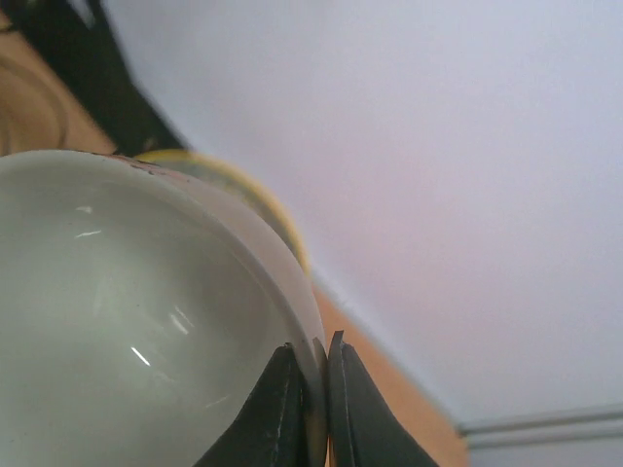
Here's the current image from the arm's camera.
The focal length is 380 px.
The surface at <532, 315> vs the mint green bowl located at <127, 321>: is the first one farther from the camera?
Yes.
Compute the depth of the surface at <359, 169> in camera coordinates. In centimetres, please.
33.3 centimetres.
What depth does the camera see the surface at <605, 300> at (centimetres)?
35.5 centimetres.
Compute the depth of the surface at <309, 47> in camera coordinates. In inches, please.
11.0 inches.
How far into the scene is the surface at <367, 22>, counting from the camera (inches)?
10.3 inches.
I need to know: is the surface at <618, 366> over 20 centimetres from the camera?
Yes.
